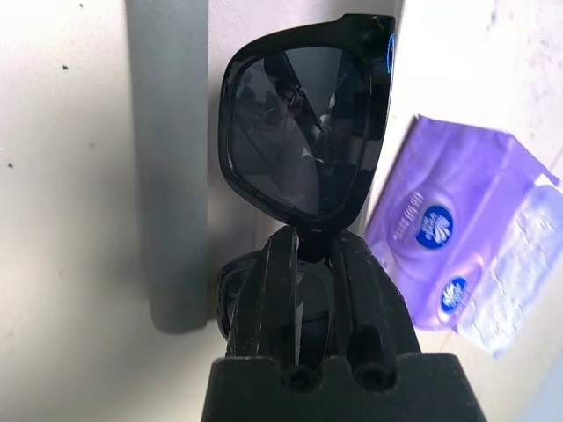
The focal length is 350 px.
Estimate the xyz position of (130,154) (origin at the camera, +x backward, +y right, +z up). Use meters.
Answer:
(-0.138, -0.058, 0.023)

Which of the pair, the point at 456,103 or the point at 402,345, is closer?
the point at 402,345

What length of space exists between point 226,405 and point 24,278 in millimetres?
117

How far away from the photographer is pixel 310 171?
11.6 cm

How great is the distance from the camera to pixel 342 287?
0.094m

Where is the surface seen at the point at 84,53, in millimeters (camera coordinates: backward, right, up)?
(-118, -66, 54)

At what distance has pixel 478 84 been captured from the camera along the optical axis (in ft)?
0.823

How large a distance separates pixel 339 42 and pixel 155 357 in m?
0.169

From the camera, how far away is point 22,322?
0.138 metres

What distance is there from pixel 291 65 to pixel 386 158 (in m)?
0.138

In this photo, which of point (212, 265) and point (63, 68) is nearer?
point (63, 68)

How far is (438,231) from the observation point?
196mm

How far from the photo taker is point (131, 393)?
7.07 inches

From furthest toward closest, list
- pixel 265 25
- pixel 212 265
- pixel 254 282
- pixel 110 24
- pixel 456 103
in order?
1. pixel 456 103
2. pixel 212 265
3. pixel 265 25
4. pixel 110 24
5. pixel 254 282

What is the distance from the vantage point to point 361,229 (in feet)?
0.757

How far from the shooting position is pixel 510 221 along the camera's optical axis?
0.663 feet

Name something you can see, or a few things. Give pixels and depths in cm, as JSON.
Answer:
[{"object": "sunglasses", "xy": [303, 132], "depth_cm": 11.1}]

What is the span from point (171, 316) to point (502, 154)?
0.181 meters
